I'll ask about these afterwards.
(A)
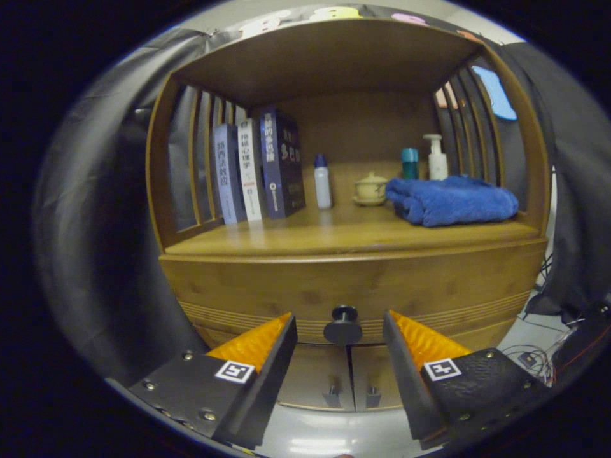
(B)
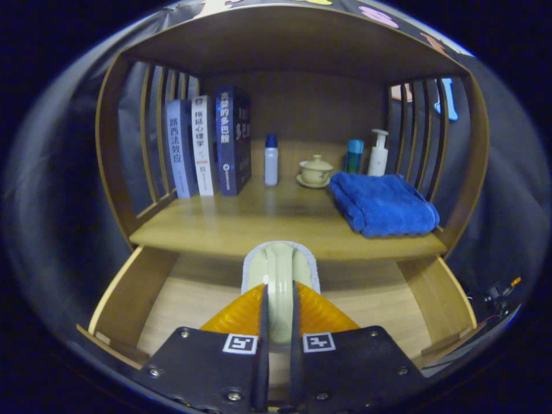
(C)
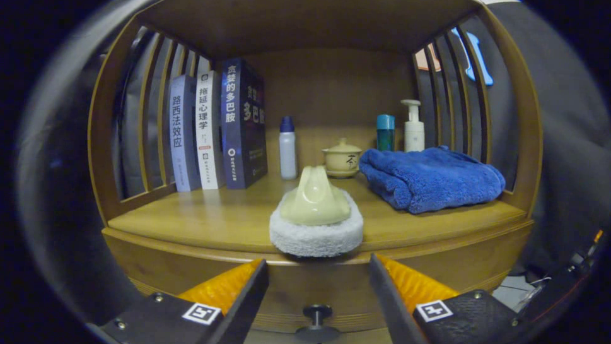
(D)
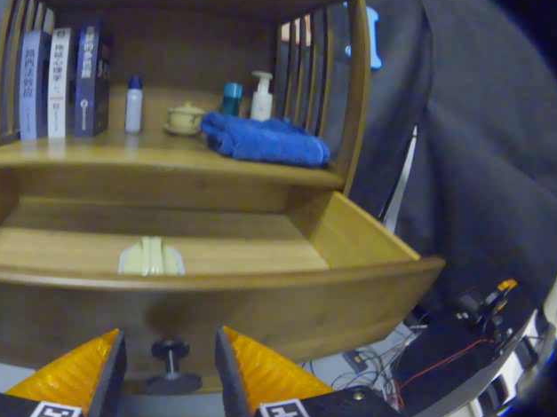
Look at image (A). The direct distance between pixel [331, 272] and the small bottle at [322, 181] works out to 30 cm.
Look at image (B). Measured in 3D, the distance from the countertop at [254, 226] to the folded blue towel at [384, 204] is 20 cm.
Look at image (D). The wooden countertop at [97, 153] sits 32 cm from the camera.
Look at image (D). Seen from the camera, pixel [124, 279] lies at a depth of 12 cm.
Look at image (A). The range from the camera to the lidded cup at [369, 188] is 40 cm.
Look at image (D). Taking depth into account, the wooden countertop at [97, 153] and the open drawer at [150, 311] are 30 cm apart.
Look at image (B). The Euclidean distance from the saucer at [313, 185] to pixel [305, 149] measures 14 cm.
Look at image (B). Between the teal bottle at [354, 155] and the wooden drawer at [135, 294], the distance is 54 cm.
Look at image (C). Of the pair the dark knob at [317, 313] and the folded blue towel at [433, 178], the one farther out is the folded blue towel.
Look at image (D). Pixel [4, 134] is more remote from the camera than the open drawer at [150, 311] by 17 cm.
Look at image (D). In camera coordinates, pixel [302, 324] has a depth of 18 cm.
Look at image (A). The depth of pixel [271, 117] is 37 cm.
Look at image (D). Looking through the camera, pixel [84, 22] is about 32 cm away.
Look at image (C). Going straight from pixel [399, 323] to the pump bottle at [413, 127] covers 41 cm.
